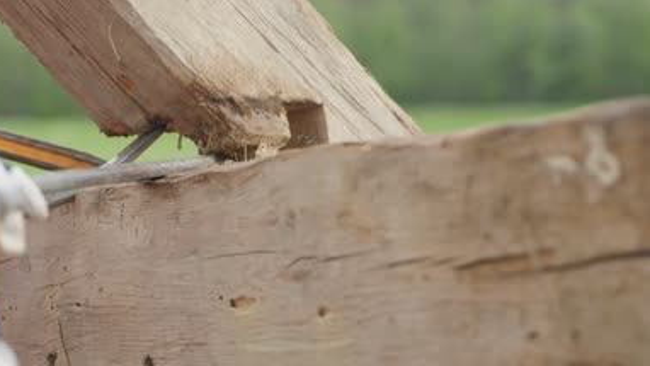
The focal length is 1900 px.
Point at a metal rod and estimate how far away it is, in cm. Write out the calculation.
Position in the image: (113, 176)
Opposite edges: (38, 186), (215, 160)
Apparent span = √((215 - 38)² + (186 - 160)²) = 179 px
Actual span ≈ 19.0 cm
Distance = focal length × actual span / apparent span = 1900 × 19.0 / 179 = 201.7 cm
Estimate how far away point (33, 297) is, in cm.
210.2
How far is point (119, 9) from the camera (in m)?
2.026
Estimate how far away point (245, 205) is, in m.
1.969
